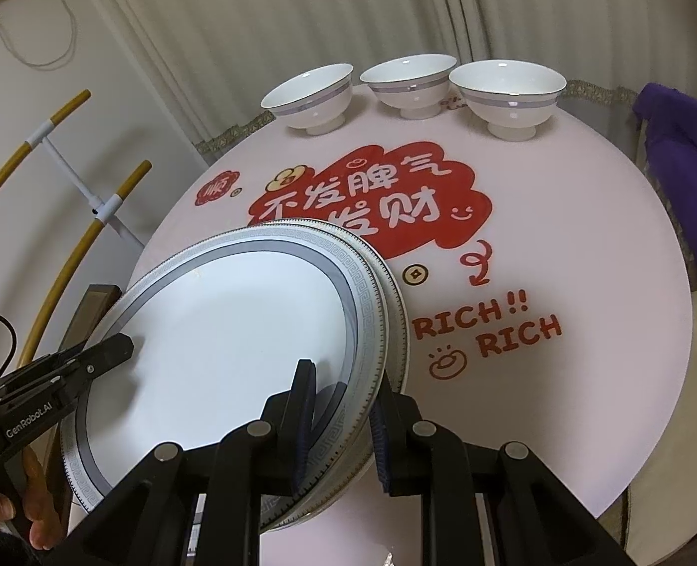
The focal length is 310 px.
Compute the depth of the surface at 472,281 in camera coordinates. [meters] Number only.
0.176

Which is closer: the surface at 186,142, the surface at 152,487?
surface at 152,487

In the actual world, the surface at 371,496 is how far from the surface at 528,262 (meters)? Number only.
0.162

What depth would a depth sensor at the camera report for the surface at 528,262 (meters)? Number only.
0.170

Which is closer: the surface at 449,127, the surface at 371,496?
surface at 371,496

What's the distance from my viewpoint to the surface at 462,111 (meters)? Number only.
0.296

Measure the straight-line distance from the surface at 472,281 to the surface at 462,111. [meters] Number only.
0.236

